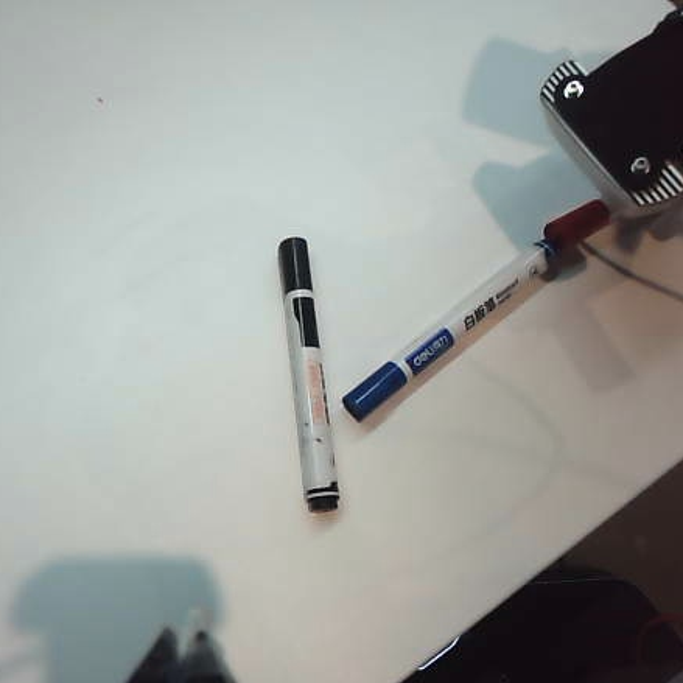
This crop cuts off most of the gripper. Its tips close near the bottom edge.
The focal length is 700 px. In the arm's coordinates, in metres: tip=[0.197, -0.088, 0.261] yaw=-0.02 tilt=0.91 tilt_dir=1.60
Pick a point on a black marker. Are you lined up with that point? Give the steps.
Black marker: pixel (311, 375)
Spot straight below the gripper: (253, 674)
Error right in the image ≈ 0.027 m
Error up in the image ≈ 0.138 m
Image right, in the arm's axes = (cos(yaw), sin(yaw)) = (cos(-0.02), sin(-0.02)) = (1.000, -0.020)
Image up, in the arm's axes = (-sin(yaw), cos(yaw)) = (0.020, 1.000)
Move = error right · image right + error up · image up = 0.027 · (1.000, -0.020) + 0.138 · (0.020, 1.000) = (0.030, 0.137) m
Target = tip + move = (0.197, -0.088) + (0.030, 0.137) = (0.227, 0.049) m
Length of the move = √(0.030² + 0.137²) = 0.140 m
Lined up (within 0.02 m)? 0.140 ≥ 0.02, so no
